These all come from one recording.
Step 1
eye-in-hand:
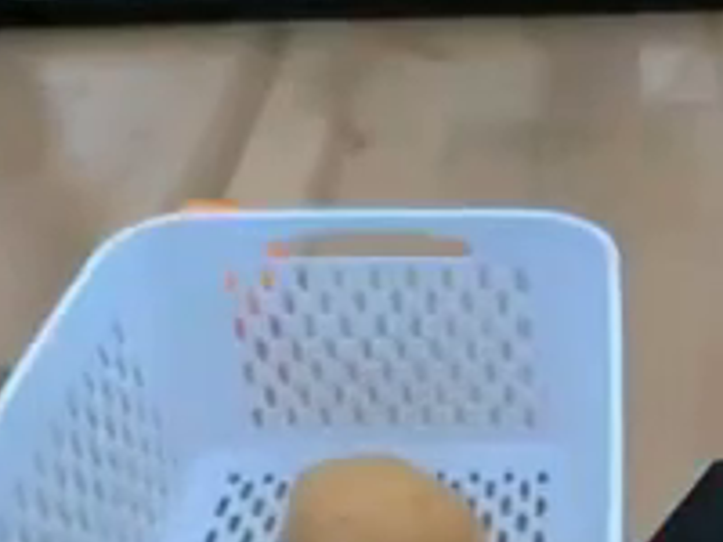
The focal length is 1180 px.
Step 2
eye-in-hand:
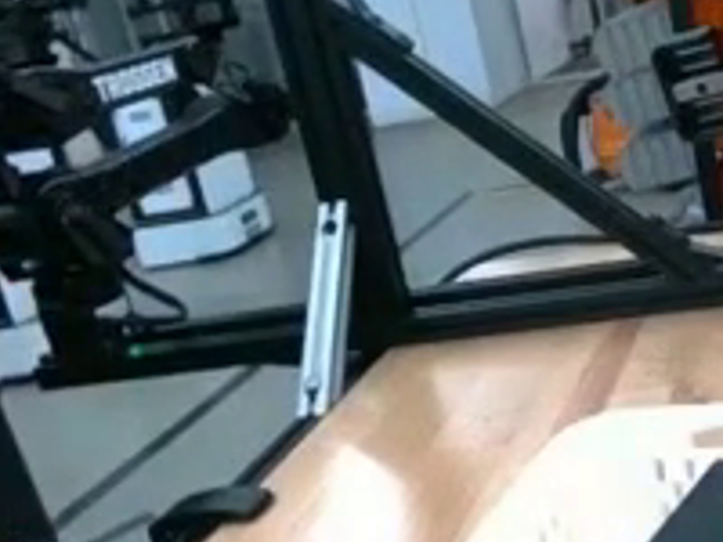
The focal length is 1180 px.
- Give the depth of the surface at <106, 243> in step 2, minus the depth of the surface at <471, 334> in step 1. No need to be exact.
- 482mm
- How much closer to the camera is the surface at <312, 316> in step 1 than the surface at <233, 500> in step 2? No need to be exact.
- 235mm
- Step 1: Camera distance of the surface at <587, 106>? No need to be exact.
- roughly 571mm
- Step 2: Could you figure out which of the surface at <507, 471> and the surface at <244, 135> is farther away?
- the surface at <244, 135>
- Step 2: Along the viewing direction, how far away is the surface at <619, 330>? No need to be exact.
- roughly 715mm
